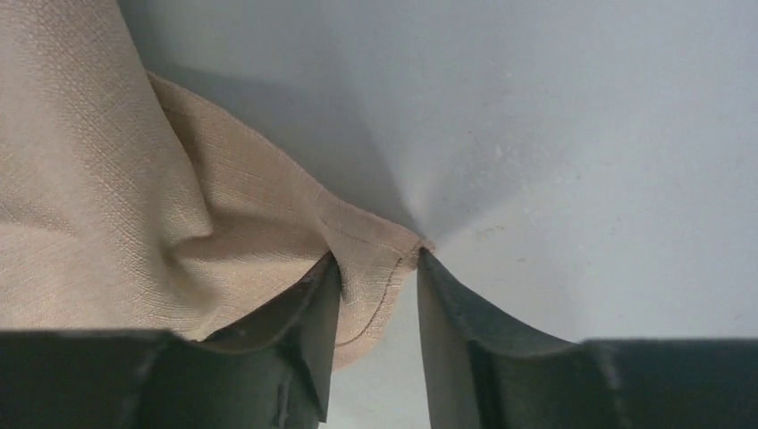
1. Is the cloth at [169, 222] left or right of the gripper, and by how much? Reply in plain English.
It comes to 7.0 cm to the left.
